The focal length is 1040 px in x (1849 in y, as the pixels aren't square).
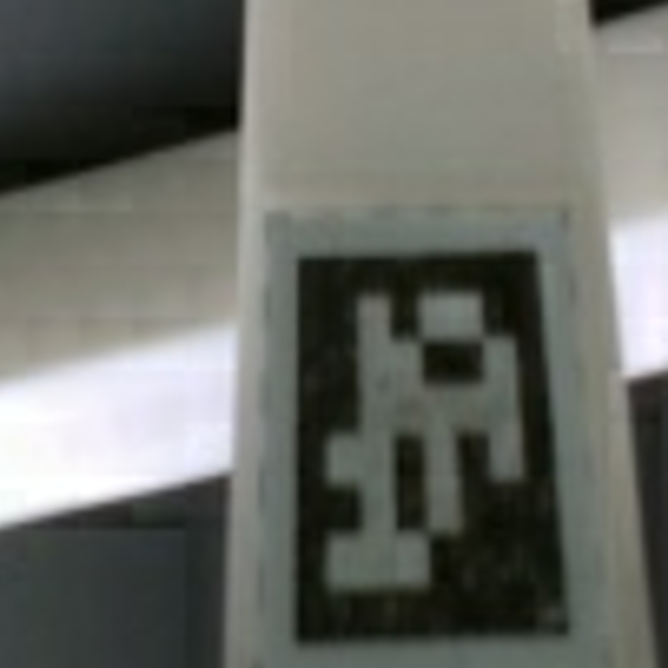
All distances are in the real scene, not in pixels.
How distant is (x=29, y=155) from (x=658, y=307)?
117 millimetres

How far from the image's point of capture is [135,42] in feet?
0.633

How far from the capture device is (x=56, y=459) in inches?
7.57

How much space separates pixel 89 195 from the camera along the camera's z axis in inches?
7.83

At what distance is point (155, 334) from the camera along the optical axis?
0.600 feet

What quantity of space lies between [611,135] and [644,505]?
0.077m

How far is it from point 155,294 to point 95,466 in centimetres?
2.3

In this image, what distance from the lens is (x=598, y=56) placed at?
184mm

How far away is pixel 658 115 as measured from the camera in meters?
0.175

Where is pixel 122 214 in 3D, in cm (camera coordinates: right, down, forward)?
(-3.9, -1.2, 19.5)

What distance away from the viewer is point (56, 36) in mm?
192

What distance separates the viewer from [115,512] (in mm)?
240

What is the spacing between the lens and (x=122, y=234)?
7.61 inches

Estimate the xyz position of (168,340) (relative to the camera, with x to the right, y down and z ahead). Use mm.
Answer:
(-29, 1, 183)

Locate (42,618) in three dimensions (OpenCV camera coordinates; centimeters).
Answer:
(-7.2, 3.9, 25.6)
